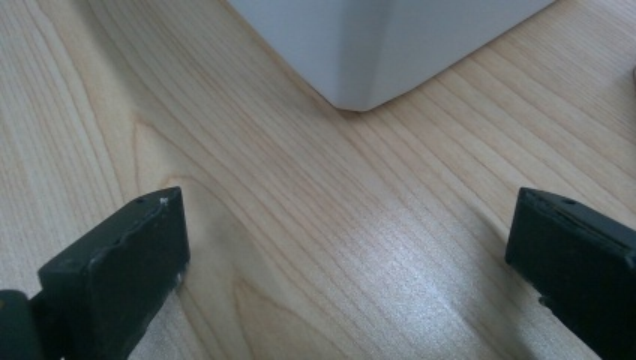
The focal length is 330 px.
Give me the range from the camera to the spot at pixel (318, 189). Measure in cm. It's 10.7 cm away.
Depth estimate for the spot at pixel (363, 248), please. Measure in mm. 98 mm, roughly.
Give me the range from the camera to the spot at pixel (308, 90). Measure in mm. 125 mm from the camera.
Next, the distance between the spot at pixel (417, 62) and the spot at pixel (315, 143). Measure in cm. ~4.2 cm
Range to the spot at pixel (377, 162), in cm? I'd say 11.1 cm.
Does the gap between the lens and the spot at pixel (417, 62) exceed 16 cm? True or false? False
